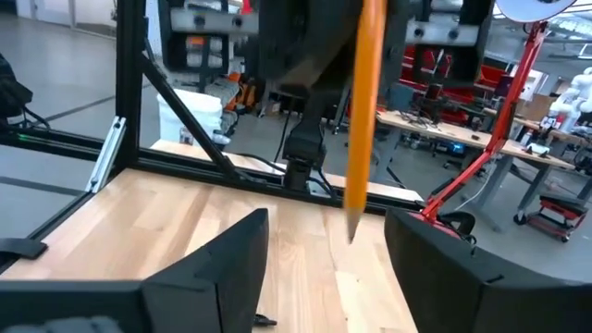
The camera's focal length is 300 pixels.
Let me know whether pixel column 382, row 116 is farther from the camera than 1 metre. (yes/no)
Yes
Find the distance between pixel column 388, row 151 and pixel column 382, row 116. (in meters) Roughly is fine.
0.6 metres
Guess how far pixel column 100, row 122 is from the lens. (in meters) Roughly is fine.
2.8 metres
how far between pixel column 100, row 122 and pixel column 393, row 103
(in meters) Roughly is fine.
2.9 metres
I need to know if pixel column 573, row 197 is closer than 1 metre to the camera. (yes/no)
No
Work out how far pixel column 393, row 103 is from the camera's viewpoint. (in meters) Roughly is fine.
3.1 metres
